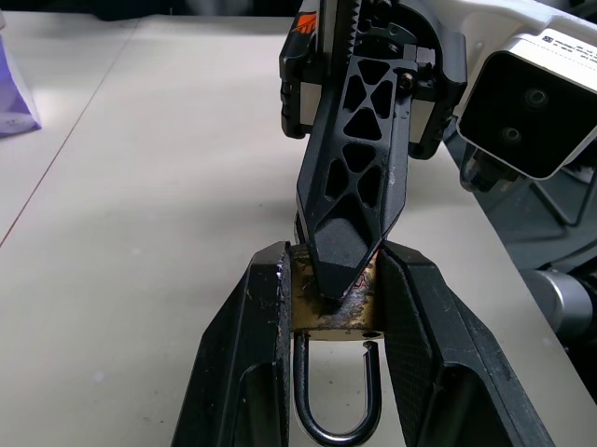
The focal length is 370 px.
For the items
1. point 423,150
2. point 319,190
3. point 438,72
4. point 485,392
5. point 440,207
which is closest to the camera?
point 485,392

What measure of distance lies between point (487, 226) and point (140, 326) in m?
0.28

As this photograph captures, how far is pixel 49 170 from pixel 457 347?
1.217ft

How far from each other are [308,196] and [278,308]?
0.119 ft

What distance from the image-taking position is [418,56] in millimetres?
119

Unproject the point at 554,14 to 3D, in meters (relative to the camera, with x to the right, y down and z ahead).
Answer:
(0.088, -0.073, 0.125)

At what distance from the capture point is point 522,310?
25.1 cm

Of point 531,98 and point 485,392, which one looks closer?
point 485,392

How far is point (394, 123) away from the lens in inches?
4.23

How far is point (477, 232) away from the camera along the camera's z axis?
0.30 m

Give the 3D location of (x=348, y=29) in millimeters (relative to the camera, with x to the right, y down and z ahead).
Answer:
(15, -59, 109)

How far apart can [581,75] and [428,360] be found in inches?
4.42

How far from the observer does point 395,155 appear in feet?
0.33

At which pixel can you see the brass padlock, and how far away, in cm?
[329, 312], 8.4 cm

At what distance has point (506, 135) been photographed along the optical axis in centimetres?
13.5

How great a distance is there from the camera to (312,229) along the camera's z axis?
0.09 meters

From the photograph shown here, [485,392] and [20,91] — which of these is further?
[20,91]

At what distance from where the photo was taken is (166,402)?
0.638 ft
